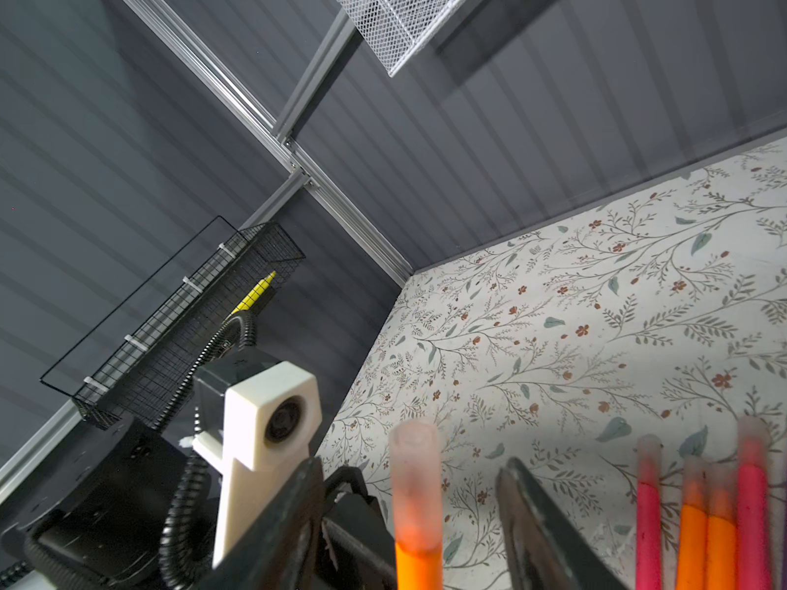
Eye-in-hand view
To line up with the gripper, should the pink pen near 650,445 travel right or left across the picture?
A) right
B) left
B)

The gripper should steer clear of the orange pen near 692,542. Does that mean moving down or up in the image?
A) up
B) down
A)

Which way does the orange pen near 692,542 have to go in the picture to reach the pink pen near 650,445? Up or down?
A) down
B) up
B)

